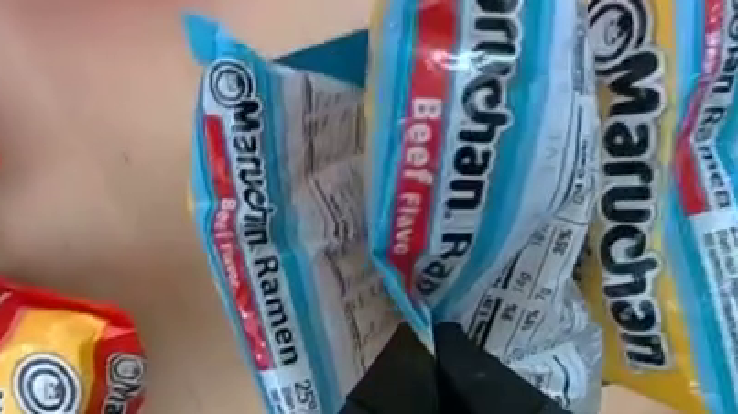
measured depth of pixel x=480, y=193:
105 mm
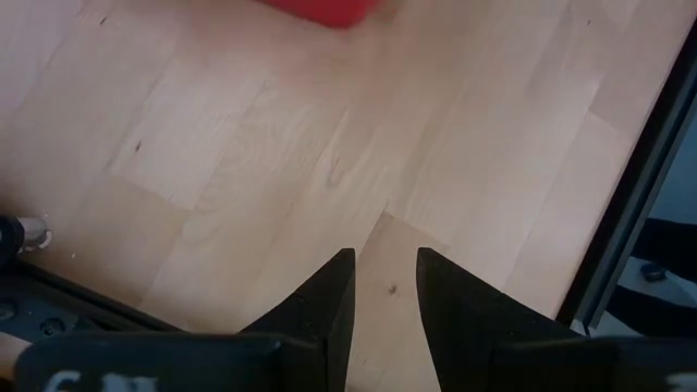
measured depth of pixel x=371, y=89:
205 mm
